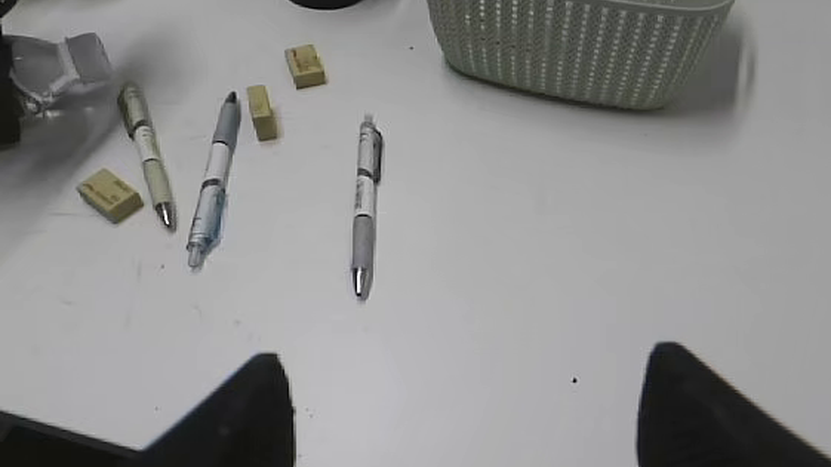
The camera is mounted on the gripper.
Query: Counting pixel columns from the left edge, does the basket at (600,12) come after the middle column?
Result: Yes
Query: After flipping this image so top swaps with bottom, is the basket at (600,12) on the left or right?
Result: Right
